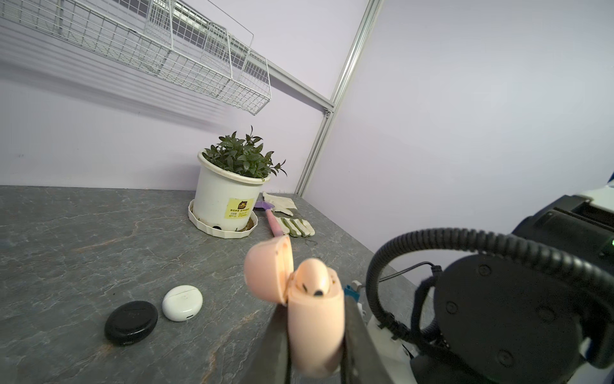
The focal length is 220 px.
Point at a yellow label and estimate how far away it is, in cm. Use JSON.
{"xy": [240, 207], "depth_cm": 48.8}
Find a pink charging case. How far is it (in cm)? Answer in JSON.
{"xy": [308, 290], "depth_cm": 7.3}
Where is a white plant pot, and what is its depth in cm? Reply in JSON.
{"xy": [227, 192], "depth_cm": 46.0}
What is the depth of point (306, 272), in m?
0.077
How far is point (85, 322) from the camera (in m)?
0.249
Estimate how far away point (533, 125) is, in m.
0.576
